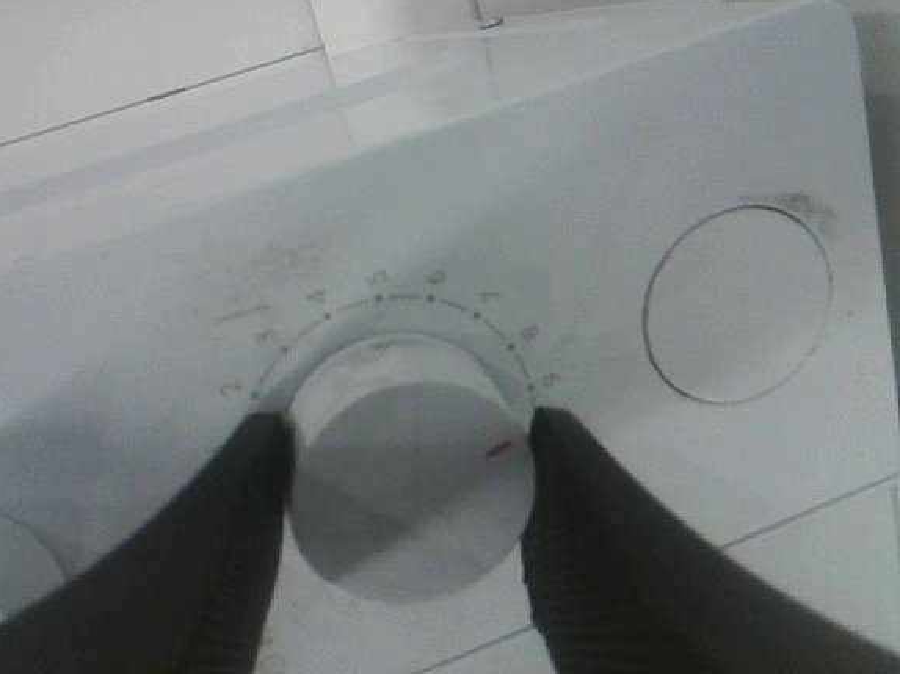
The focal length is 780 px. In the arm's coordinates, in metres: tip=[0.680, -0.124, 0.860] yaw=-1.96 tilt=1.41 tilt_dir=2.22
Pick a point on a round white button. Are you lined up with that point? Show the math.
Round white button: pixel (736, 308)
Spot straight below the gripper: (399, 471)
Error right in the picture: about -0.009 m (measured in the arm's xy plane; from this camera angle, the point appears right of the landing spot)
Error up in the picture: about -0.008 m (measured in the arm's xy plane; from this camera angle, the point appears above the landing spot)
Picture right, in the arm's axes = (cos(yaw), sin(yaw)) = (cos(-1.96), sin(-1.96)) = (-0.379, -0.925)
Picture up, in the arm's axes = (-sin(yaw), cos(yaw)) = (0.925, -0.379)
Move = error right * picture right + error up * picture up = -0.009 * (-0.379, -0.925) + (-0.008) * (0.925, -0.379) = (-0.004, 0.011) m
Goal = tip + move = (0.680, -0.124) + (-0.004, 0.011) = (0.676, -0.113) m
Distance to move = sqrt((-0.004)^2 + 0.011^2) = 0.012 m
Lined up (within 0.02 m)? 0.012 < 0.02, so yes
